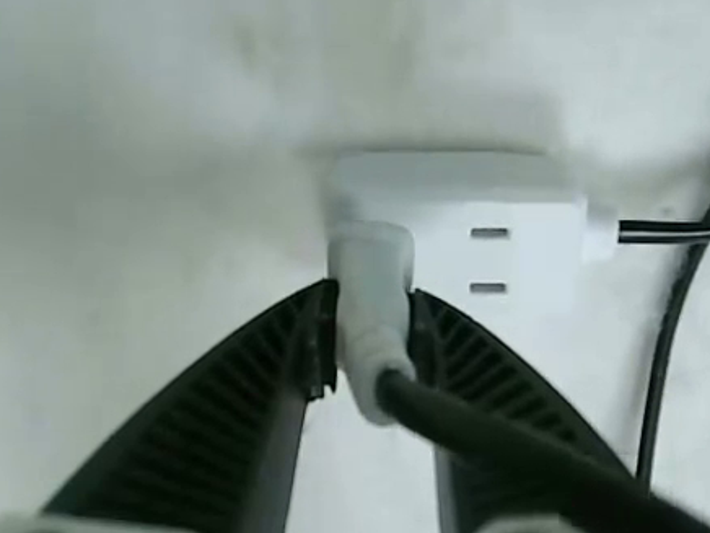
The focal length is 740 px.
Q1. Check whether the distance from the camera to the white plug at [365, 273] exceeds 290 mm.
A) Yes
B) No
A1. B

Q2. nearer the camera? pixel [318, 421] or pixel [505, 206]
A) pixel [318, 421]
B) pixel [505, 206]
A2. B

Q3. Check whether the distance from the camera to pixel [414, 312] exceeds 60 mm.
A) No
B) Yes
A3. B

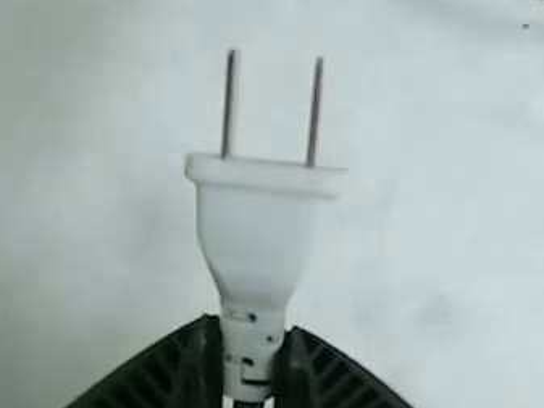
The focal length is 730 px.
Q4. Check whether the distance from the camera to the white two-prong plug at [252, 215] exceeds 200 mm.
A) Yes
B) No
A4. B

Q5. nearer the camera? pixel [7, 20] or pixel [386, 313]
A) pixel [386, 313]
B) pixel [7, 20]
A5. B

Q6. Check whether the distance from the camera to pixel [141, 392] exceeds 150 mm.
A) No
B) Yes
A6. A

